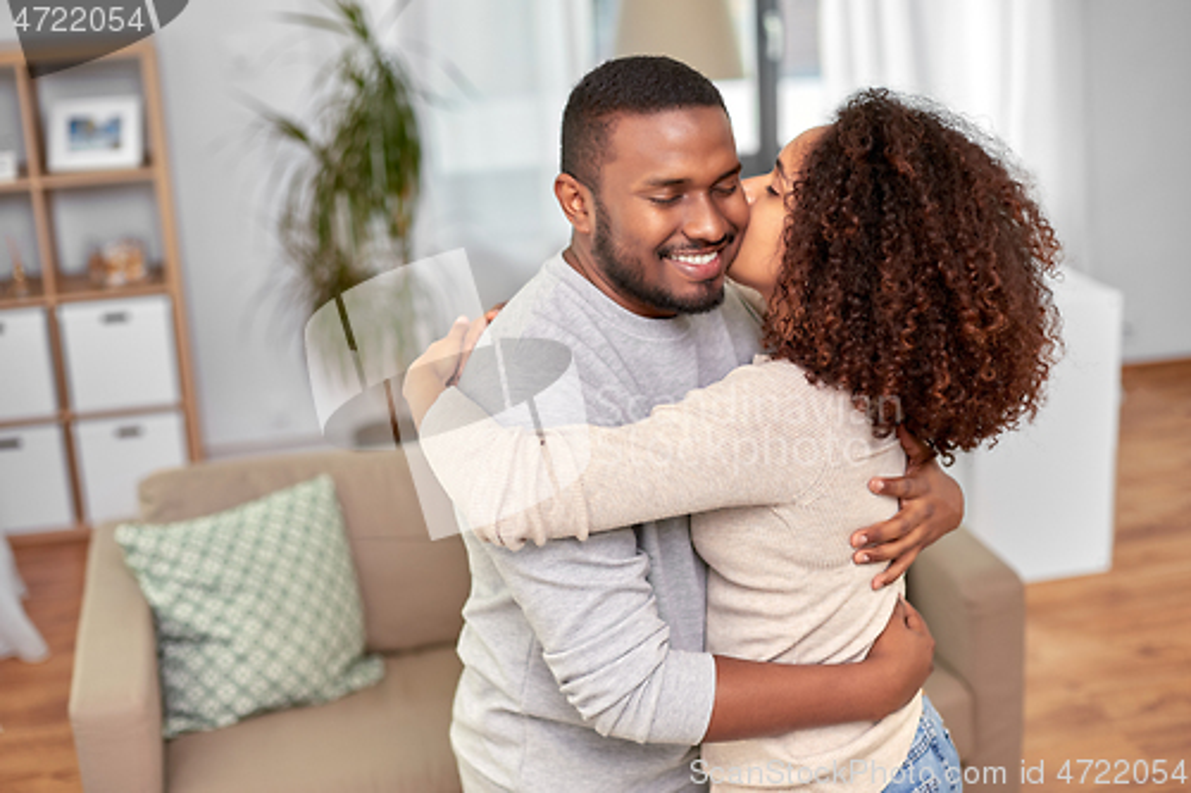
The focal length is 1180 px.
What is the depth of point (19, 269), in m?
3.889
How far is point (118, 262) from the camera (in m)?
3.941
